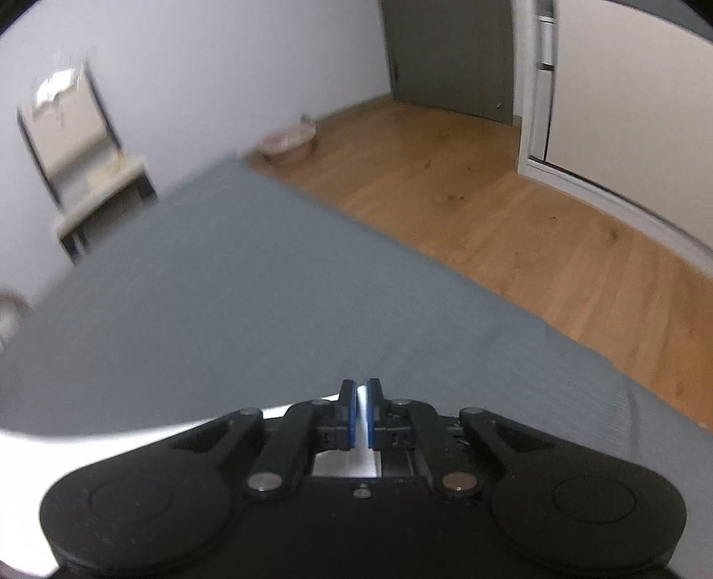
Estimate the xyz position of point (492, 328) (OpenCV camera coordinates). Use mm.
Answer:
(90, 13, 220)

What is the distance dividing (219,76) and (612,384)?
177.7 centimetres

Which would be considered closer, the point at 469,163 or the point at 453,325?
the point at 453,325

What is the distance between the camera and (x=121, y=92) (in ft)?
2.95

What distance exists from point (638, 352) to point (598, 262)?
15.85 inches

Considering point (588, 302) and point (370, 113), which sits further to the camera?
point (370, 113)

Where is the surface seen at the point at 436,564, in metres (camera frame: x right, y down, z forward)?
(0.011, 0.039, 0.039)

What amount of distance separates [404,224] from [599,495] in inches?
47.94

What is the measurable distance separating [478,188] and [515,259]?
0.44 m

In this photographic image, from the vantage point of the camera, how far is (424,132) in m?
1.69

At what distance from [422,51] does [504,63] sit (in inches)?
22.28

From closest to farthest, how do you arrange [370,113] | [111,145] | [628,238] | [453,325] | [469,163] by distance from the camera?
[453,325], [111,145], [628,238], [469,163], [370,113]

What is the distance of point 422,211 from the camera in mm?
1242

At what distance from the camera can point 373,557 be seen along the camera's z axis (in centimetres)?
4.0

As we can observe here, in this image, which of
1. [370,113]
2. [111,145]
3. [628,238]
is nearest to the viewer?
[111,145]

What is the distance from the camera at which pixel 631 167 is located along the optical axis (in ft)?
3.36

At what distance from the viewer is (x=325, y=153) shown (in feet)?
5.16

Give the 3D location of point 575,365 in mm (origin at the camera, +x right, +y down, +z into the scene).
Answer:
(147, 39, 194)

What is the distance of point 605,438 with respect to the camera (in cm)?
15.8

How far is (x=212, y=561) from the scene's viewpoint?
0.04m

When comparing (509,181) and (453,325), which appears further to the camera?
(509,181)

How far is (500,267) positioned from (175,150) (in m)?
1.53

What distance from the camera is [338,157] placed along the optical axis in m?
1.54
